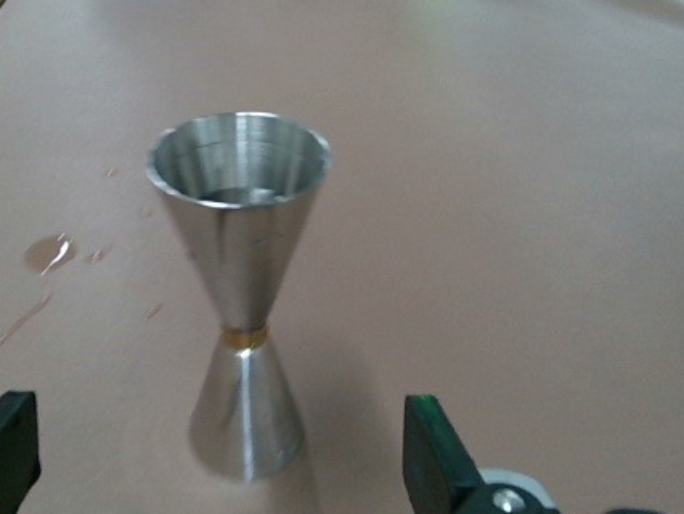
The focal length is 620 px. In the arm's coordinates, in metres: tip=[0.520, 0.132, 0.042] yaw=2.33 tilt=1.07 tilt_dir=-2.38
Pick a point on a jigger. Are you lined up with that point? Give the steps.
Jigger: pixel (236, 179)
Spot straight below the gripper: (232, 511)
Error right in the image: about 0.005 m
Error up in the image: about 0.040 m
Image right, in the arm's axes = (cos(yaw), sin(yaw)) = (cos(2.33), sin(2.33)) = (-0.688, 0.725)
Image up, in the arm's axes = (-sin(yaw), cos(yaw)) = (-0.725, -0.688)
Move = error right * image right + error up * image up = 0.005 * (-0.688, 0.725) + 0.040 * (-0.725, -0.688) = (-0.032, -0.024) m
New position = tip + move = (0.520, 0.132) + (-0.032, -0.024) = (0.488, 0.108) m
Distance to move = sqrt((-0.032)^2 + (-0.024)^2) = 0.040 m
Lined up (within 0.02 m)? 0.040 >= 0.02, so no
